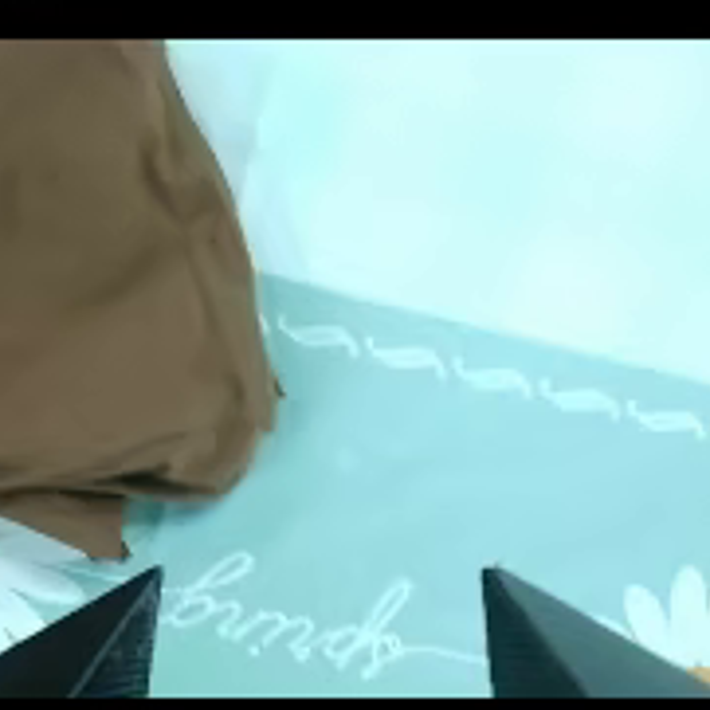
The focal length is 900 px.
the surface at (x=551, y=551) range from camera (inches): 14.4
the surface at (x=178, y=507) z-depth (inches): 14.1
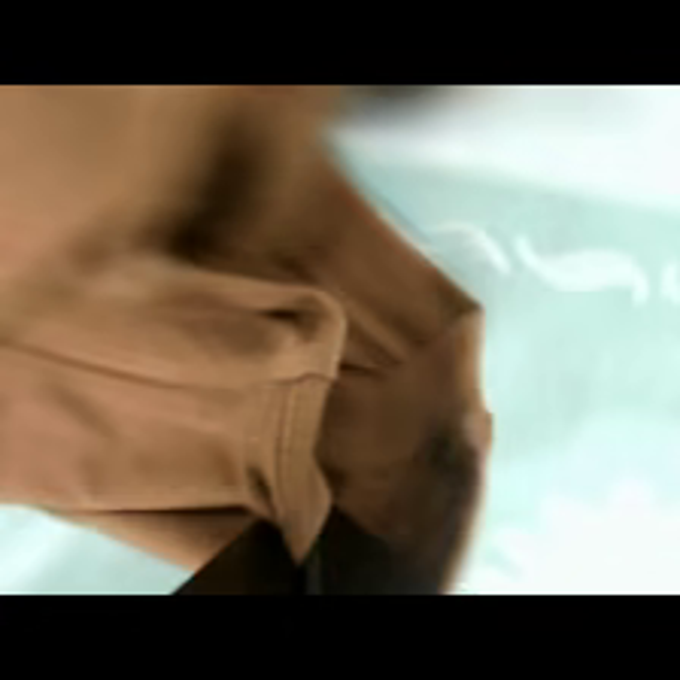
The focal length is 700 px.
the surface at (x=490, y=560) range from camera (inches): 9.8
the surface at (x=547, y=344) z-depth (inches): 8.0
